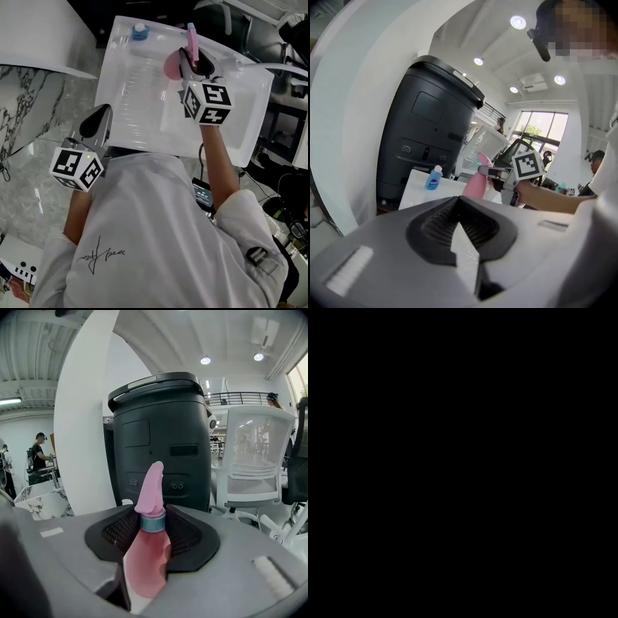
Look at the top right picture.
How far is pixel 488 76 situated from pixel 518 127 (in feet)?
12.527

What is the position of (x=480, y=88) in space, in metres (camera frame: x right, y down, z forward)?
(1.145, -4.094, 4.955)

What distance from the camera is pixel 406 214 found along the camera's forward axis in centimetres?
5.7

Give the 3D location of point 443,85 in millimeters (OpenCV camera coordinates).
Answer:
(-102, -361, 395)

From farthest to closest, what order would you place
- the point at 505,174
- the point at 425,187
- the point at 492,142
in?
1. the point at 492,142
2. the point at 425,187
3. the point at 505,174

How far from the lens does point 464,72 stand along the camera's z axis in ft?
14.010

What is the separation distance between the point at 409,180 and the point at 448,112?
40.0 cm

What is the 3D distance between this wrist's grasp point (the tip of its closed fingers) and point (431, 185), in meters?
0.276

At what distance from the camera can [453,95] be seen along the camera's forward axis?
1.484 feet

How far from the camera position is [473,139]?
78.2 cm

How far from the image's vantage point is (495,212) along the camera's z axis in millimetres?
70

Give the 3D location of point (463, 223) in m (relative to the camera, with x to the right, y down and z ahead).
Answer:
(0.001, 0.086, 0.095)

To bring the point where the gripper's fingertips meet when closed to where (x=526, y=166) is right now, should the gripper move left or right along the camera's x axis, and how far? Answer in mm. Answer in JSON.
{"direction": "right", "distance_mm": 156}

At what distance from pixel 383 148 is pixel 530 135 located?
6.382 meters

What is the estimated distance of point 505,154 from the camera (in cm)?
102.2

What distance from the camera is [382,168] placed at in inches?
15.42

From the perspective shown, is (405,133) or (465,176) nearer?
(405,133)

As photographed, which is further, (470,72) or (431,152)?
(470,72)

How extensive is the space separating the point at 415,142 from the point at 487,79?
6.467 metres

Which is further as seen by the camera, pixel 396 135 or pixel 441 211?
pixel 396 135

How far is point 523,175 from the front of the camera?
20.1 centimetres

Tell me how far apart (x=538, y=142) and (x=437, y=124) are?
588.9cm

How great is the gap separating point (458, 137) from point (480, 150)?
1.201ft

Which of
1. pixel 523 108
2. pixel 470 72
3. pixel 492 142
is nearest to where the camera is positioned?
pixel 492 142

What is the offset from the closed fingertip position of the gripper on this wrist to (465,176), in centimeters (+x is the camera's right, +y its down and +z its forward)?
(2.4, 16.8, 76.0)

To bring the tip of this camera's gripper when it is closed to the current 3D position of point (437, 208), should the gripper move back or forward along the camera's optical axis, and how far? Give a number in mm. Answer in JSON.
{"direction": "back", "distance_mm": 37}

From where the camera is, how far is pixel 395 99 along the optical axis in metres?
0.323
